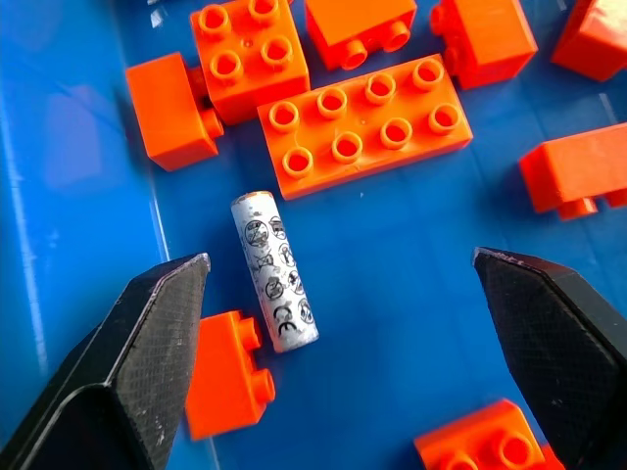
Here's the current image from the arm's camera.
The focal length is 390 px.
**how much further back is the point at x=307, y=127 compared to the point at x=580, y=331
In mm, please. Use a full sentence.**
Subtracting the depth of the point at x=580, y=331 from that of the point at x=307, y=127 gives 57 mm.

**Is the battery at x=273, y=269 less than 250 mm away from where the picture was taken? (Y/N)**
Y

**is the long orange brick at x=362, y=122 closer than 80 mm to the camera
(Y/N)**
N

**How far away does the point at x=434, y=237 sit from the point where this was shot in mm? Use a full sentence.**
Along the camera's viewing axis, the point at x=434, y=237 is 122 mm out.

**Which would the camera see as farther away: the point at x=342, y=105 or the point at x=592, y=356? Use a full sentence.**
Of the point at x=342, y=105 and the point at x=592, y=356, the camera is farther from the point at x=342, y=105.

**What's the camera's distance to the point at x=239, y=186 in mm? Use a full sentence.**
The point at x=239, y=186 has a depth from the camera of 127 mm.

**So how far is the battery at x=273, y=269 from the point at x=580, y=331 in mm? Use a full sentence.**
The straight-line distance between the battery at x=273, y=269 and the point at x=580, y=331 is 72 mm.

